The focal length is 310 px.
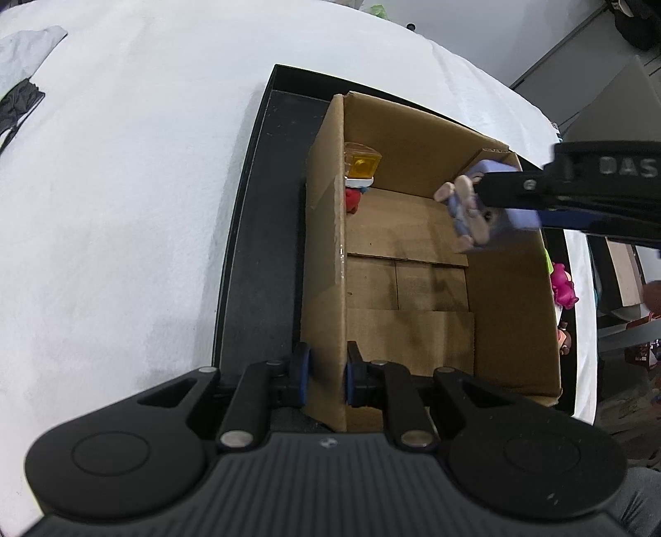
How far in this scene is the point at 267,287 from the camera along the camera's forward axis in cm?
22.7

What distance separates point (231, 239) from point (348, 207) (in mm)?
94

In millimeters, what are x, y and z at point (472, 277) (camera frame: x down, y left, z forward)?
(2, -131, 259)

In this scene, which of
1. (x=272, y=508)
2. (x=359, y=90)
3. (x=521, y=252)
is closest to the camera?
(x=272, y=508)

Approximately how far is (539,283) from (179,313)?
259 mm

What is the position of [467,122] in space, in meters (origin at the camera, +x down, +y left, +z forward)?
(-0.227, -0.208, 0.385)

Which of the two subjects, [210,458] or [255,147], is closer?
[210,458]

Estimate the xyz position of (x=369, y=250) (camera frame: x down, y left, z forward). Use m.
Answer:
(-0.020, -0.033, 0.249)

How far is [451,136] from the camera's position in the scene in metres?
0.20

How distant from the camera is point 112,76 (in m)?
0.24

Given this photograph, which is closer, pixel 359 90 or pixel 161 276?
pixel 161 276

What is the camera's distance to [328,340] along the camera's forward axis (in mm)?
141

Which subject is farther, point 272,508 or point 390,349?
point 390,349

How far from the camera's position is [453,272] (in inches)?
10.59

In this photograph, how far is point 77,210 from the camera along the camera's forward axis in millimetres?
193

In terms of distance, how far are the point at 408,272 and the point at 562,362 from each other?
27.9 cm

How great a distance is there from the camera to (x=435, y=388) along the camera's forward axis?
92mm

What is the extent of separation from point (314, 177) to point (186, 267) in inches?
4.47

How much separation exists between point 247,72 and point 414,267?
27.8 centimetres

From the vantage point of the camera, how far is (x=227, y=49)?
11.38 inches

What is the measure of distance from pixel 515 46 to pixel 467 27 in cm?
28.1

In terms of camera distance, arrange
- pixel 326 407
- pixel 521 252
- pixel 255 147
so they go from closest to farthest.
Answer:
pixel 326 407
pixel 521 252
pixel 255 147

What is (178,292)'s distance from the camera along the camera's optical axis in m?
0.20
